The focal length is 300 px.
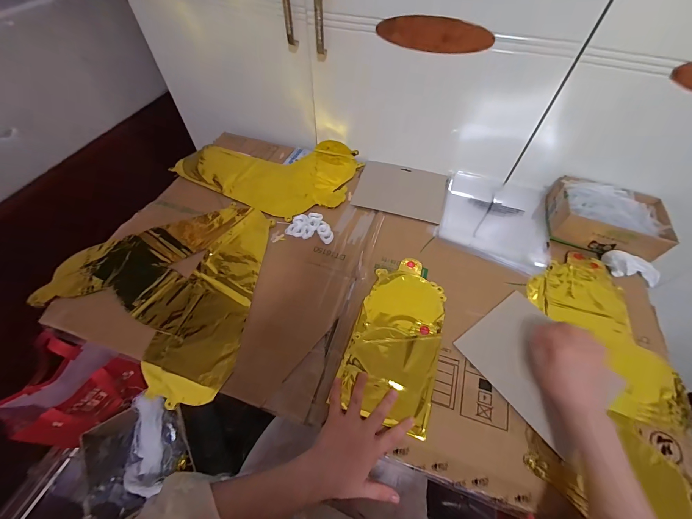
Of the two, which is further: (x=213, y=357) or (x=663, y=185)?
(x=663, y=185)

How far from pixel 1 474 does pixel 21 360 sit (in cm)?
44.3

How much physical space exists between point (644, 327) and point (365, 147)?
64.6 centimetres

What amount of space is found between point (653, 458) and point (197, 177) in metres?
0.94

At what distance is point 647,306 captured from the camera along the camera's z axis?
53.5 cm

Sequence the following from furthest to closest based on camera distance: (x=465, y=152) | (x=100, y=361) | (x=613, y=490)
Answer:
(x=100, y=361) → (x=465, y=152) → (x=613, y=490)

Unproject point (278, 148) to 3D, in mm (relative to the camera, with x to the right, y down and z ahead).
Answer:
(-174, -285, 763)

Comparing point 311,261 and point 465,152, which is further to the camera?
point 465,152

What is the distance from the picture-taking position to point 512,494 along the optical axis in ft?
1.24

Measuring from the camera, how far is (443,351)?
0.47 m

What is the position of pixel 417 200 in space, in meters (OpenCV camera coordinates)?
(0.186, -0.153, 0.770)

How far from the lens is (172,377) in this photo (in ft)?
1.49

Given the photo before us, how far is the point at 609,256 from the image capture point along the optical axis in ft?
1.86

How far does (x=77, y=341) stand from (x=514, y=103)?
1223mm

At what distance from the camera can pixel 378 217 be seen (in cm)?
63.2

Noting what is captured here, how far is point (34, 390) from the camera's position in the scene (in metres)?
0.81

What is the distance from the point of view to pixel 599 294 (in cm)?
52.8

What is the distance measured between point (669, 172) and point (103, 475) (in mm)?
2007

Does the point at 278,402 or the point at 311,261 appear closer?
the point at 278,402

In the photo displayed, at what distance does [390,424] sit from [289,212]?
466 millimetres

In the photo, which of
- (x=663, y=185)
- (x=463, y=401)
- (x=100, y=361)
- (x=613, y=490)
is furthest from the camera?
(x=663, y=185)

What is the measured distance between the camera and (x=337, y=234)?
1.988 feet

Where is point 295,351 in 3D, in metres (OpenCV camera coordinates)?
(-0.081, 0.147, 0.474)
